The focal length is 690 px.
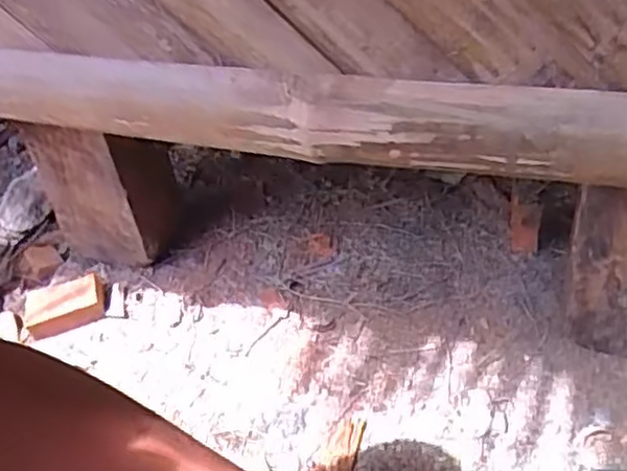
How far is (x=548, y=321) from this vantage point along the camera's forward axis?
30.66 inches

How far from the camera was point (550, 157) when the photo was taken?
52.2 cm

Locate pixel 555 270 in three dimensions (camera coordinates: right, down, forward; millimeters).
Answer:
(303, 44, 859)

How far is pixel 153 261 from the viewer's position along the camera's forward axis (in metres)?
0.907

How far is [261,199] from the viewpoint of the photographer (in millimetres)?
1012

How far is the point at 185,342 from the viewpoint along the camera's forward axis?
0.818m

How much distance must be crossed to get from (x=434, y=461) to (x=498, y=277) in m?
0.274

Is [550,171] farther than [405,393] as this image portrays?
No

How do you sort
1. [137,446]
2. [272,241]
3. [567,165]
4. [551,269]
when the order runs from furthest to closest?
[272,241] > [551,269] > [567,165] > [137,446]

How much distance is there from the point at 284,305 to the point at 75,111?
331 millimetres

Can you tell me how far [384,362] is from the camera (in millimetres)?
765

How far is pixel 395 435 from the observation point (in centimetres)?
69.3

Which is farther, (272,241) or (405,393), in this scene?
(272,241)

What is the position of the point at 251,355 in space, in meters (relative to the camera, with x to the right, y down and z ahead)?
(-0.070, 0.135, 0.786)

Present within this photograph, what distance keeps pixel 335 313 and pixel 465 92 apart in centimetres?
36.9

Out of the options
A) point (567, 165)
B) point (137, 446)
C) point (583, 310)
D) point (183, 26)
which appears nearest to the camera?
point (137, 446)

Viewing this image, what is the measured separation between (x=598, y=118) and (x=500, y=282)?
0.369 m

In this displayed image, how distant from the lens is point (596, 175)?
52.7 cm

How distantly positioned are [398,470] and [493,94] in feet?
1.198

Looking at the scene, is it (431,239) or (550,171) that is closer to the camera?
(550,171)

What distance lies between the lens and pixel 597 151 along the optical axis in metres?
0.507

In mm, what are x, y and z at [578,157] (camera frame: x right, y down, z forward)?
(200, -59, 514)

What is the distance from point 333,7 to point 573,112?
201 millimetres
